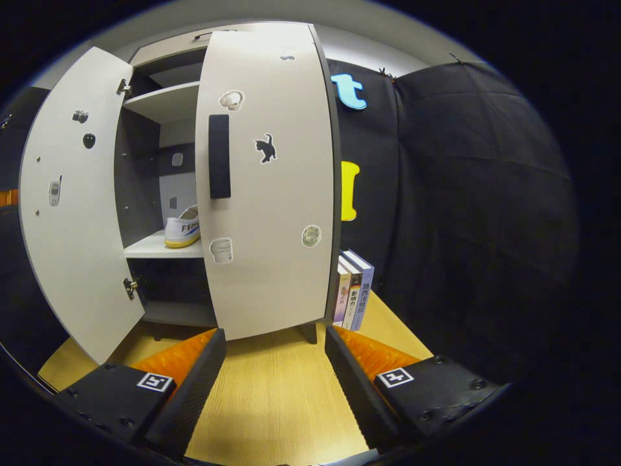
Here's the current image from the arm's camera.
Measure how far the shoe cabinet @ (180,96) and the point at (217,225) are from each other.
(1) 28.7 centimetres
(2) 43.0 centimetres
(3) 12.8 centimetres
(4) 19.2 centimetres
2
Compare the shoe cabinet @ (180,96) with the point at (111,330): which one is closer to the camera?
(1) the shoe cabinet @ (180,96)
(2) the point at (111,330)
2
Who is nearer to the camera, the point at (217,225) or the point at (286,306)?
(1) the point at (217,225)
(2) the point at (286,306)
1
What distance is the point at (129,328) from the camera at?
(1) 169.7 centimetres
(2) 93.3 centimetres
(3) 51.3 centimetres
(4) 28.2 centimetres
4
